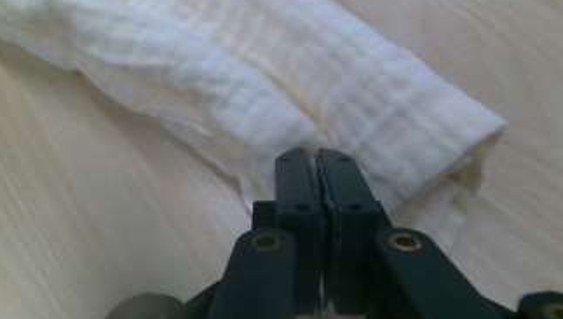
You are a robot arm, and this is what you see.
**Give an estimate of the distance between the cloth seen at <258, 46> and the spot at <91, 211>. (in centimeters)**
It comes to 8.3 cm.

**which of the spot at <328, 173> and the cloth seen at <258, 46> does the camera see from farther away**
The cloth seen at <258, 46>, it's more distant.

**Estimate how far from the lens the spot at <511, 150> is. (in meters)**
It's 0.117 m away.

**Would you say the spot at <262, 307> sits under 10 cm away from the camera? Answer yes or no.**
yes

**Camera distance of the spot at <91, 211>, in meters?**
Roughly 0.124 m from the viewpoint.

